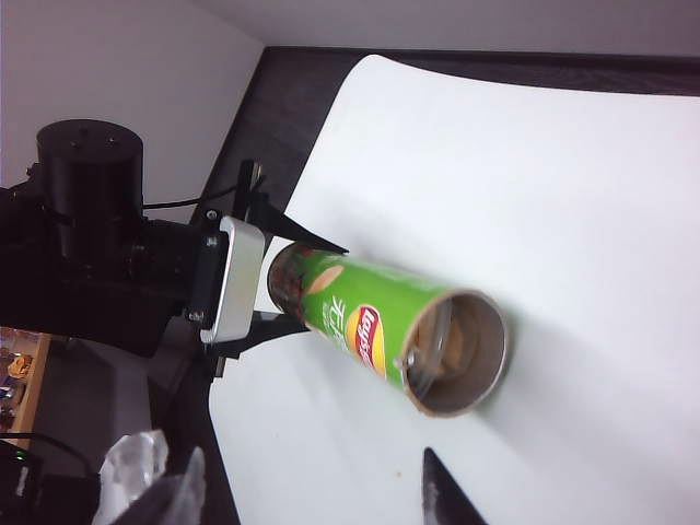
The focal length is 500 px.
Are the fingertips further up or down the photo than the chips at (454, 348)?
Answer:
down
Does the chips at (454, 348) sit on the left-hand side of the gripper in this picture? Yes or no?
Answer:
no
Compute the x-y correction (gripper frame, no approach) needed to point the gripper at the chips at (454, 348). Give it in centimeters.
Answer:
right 6.1 centimeters, then down 10.8 centimeters
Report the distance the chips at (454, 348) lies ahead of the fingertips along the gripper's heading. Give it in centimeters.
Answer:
roughly 15.4 centimeters
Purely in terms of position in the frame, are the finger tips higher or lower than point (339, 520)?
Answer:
higher
